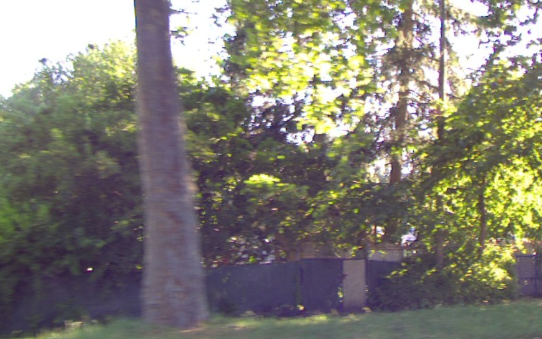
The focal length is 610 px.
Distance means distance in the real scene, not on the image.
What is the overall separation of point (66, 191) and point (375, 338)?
7.62m

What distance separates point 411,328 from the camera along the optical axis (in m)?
7.85

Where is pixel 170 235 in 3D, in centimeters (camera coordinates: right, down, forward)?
(-120, 75, 720)

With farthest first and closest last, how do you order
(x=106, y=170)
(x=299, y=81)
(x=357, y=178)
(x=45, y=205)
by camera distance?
1. (x=357, y=178)
2. (x=45, y=205)
3. (x=106, y=170)
4. (x=299, y=81)

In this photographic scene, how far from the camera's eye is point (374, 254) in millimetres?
17895

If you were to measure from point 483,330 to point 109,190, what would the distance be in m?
8.44

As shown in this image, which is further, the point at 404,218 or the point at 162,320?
the point at 404,218

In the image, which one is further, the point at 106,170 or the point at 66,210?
the point at 66,210

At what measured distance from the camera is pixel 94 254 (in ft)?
42.7

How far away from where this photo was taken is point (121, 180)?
43.8ft

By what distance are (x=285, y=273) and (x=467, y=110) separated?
5898 millimetres

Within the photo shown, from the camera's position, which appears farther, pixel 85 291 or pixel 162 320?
pixel 85 291

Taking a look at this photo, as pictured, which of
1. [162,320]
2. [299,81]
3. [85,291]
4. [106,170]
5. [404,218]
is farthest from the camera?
[404,218]

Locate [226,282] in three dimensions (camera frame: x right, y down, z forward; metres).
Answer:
(-1.12, 2.70, 15.09)

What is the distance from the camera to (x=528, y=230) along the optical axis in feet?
79.0

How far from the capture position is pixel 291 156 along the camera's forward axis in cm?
1761

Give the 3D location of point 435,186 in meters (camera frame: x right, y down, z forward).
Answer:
(4.76, 0.51, 18.06)

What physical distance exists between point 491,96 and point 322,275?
6.11 m

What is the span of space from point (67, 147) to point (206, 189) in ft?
11.6

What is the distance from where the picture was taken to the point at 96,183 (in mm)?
12881

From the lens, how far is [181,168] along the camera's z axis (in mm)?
7298

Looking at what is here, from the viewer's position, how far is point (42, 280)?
12.4 meters

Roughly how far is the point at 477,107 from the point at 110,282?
915 centimetres
